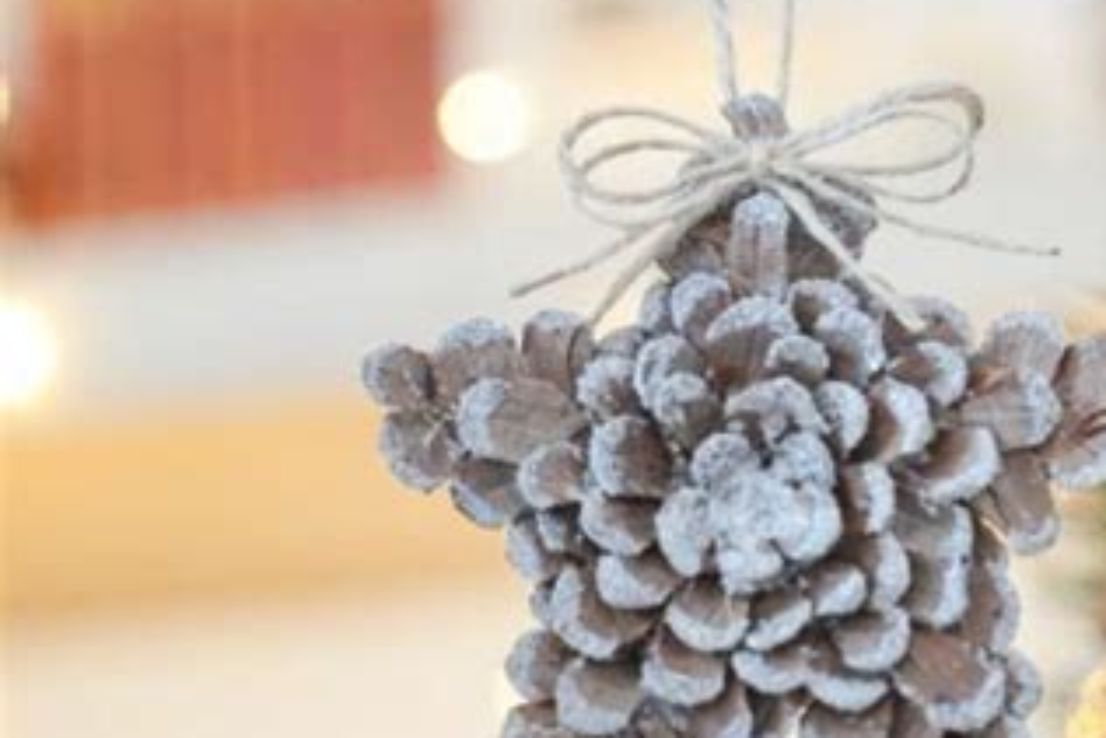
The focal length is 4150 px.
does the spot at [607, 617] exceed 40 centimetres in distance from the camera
yes
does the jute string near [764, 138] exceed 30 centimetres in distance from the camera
yes
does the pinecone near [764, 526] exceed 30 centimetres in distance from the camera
yes
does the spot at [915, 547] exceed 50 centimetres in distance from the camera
yes
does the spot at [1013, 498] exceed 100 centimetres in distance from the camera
no
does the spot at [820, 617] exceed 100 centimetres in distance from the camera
no
